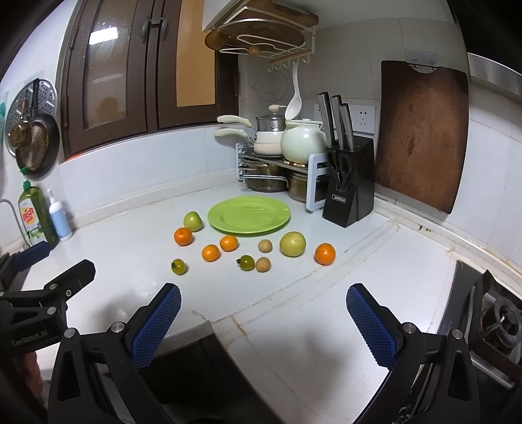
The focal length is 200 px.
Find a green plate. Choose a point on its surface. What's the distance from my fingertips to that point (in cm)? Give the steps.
Where the fingertips would meet: pixel (265, 279), depth ≈ 12.9 cm
Green plate: pixel (245, 214), depth ≈ 55.9 cm
Ahead = object depth - fingertip depth = 55.9 - 12.9 = 43.0 cm
Right of the fingertips ≈ -5.2 cm
Down from the fingertips ≈ -6.4 cm
Distance = √(ahead² + right² + down²) = √(43.0² + (-5.2)² + (-6.4)²) = 43.8 cm
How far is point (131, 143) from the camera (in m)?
0.54
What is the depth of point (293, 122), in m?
0.49
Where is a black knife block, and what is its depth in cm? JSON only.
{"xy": [346, 206], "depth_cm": 47.3}
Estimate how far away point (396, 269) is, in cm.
34.2
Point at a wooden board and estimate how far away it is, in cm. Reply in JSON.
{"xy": [423, 131], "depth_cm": 35.3}
